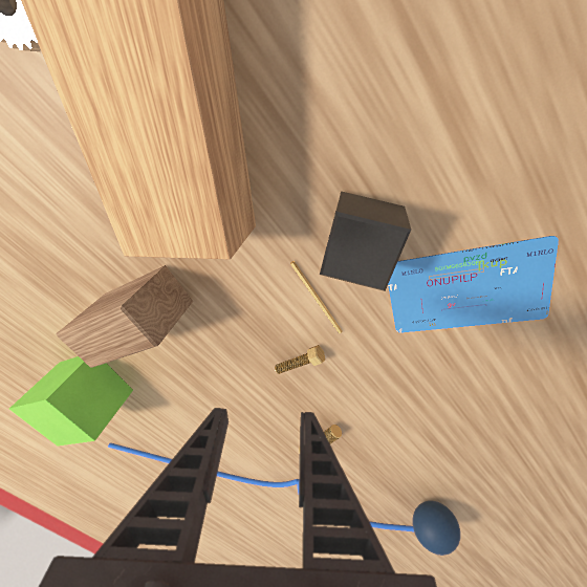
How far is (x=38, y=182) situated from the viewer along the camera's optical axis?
0.204m

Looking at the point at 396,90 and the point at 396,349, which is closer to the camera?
the point at 396,90

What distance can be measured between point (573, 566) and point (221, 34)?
0.565m

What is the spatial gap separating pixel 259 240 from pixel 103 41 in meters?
0.111

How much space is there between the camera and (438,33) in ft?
0.419

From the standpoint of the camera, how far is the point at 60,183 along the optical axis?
0.659ft

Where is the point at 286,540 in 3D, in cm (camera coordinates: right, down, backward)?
(-1.0, 35.8, -45.9)

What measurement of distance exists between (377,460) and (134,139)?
0.318 metres

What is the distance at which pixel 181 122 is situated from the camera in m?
0.124

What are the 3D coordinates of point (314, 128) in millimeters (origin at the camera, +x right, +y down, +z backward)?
(11, -81, -156)

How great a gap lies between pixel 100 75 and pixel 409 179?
0.460 feet

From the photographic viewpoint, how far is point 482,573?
395 millimetres

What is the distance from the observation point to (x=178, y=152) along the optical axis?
131 mm

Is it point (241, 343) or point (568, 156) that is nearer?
point (568, 156)

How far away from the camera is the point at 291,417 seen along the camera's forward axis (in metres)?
0.291

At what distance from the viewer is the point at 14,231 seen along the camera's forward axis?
0.231 m

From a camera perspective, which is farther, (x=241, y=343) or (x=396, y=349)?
(x=241, y=343)
